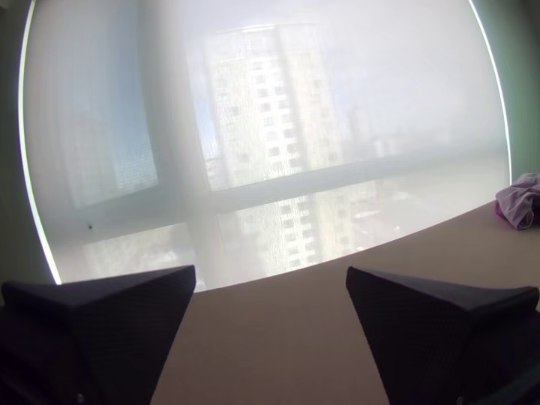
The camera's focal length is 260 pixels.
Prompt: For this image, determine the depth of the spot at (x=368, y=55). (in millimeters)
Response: roughly 573mm

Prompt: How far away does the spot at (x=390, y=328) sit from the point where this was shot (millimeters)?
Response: roughly 72mm

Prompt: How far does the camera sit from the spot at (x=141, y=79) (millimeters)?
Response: roughly 491mm

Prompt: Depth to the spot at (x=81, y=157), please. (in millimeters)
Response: roughly 497mm

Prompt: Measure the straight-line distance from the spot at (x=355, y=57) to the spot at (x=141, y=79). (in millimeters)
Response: roughly 526mm

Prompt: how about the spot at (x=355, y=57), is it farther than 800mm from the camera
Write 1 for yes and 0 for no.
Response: 0

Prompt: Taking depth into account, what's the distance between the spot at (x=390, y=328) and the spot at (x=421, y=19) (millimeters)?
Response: roughly 933mm

